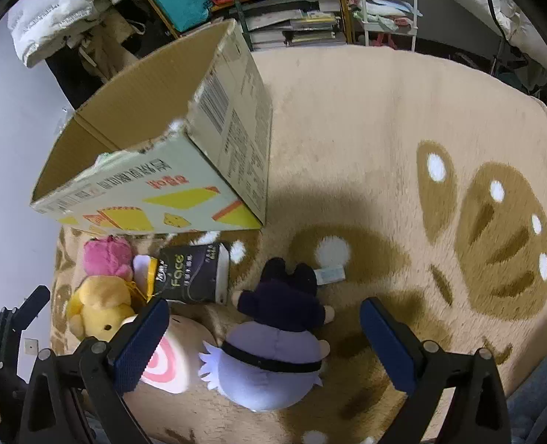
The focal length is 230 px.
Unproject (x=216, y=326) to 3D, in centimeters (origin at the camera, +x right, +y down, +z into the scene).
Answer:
(-4.6, 8.5, 16.7)

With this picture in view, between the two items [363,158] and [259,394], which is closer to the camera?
[259,394]

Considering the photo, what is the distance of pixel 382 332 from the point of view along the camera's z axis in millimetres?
80

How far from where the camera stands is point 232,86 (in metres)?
0.12

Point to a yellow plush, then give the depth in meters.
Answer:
[98,315], 0.123 meters

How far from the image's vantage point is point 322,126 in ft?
0.67

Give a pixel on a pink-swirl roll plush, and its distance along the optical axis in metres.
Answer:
[166,361], 0.116 metres

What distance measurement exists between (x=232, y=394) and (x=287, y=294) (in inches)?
2.97

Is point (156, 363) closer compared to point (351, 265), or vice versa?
point (156, 363)

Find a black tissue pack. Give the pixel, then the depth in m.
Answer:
(192, 276), 0.161 m

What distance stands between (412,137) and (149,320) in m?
0.24

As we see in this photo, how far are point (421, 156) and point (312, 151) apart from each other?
0.333ft

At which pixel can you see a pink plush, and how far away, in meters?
(105,256), 0.167 meters

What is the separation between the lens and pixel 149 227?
0.18 m

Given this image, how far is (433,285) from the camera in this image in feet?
0.44

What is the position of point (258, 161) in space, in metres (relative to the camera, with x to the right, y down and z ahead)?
(-0.011, -0.046, 0.166)

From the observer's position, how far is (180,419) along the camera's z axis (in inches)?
5.61

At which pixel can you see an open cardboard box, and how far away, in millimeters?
(155, 166), 92 millimeters

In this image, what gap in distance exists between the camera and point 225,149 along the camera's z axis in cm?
11.1

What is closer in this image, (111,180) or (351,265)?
(111,180)

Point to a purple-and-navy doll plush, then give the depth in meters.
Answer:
[273,339], 0.116 meters

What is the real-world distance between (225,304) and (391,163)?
180mm

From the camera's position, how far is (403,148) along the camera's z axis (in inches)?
6.86
